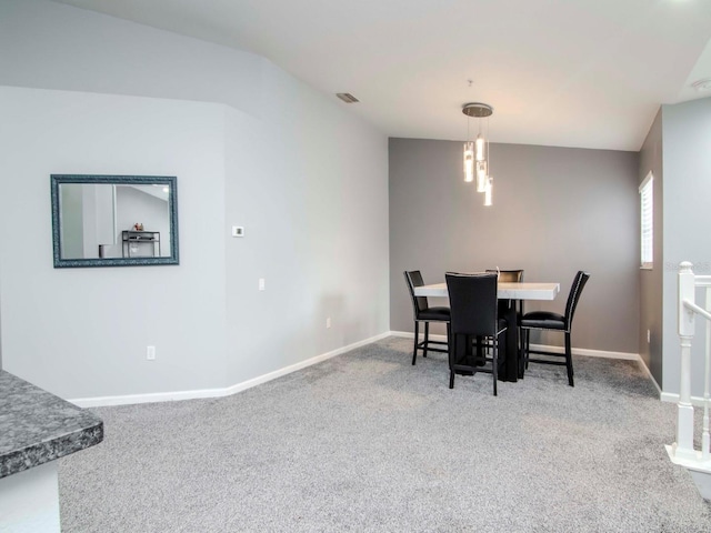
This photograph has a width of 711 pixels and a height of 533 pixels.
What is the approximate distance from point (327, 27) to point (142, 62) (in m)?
1.56

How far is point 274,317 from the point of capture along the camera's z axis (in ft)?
13.9

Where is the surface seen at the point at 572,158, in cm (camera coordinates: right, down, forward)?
(255, -127, 512)

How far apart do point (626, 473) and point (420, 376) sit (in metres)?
2.07

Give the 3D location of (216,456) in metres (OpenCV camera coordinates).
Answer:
(-0.81, 1.11, 2.55)

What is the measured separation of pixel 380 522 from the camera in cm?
190

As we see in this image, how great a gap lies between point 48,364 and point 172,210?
1.50 m

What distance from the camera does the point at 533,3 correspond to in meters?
2.41

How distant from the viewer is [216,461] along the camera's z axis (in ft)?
8.18

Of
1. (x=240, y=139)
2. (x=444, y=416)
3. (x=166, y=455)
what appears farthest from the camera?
(x=240, y=139)

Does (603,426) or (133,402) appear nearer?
(603,426)

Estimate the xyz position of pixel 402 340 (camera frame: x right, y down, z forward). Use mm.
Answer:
(652, 1020, 6031)

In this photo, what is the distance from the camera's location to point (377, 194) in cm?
603

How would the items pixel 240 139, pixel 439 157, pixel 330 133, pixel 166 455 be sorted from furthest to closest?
pixel 439 157 → pixel 330 133 → pixel 240 139 → pixel 166 455

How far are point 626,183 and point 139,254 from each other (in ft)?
16.4

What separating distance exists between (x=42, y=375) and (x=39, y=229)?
111 cm

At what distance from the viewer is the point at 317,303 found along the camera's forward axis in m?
4.85

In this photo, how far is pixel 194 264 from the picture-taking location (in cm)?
365

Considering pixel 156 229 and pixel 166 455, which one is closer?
pixel 166 455

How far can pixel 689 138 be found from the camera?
3.31m

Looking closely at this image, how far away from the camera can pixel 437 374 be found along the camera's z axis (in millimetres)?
4281

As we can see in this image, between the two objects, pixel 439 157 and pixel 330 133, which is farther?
pixel 439 157

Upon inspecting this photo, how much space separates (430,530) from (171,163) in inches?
125
